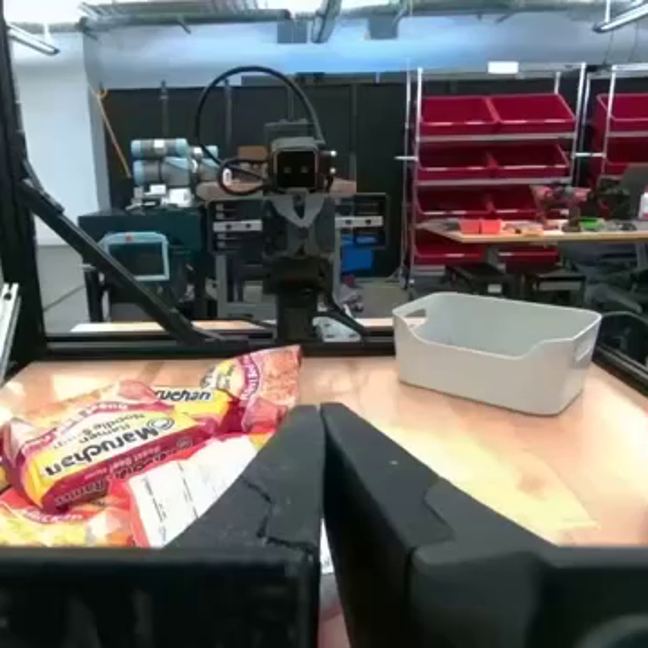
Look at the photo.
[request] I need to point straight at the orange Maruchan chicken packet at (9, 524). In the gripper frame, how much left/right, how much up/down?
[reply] left by 16.7 centimeters; down by 18.6 centimeters
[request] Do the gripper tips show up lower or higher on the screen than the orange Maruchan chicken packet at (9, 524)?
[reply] higher
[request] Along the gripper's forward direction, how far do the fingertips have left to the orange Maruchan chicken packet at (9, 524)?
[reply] 20.2 centimeters
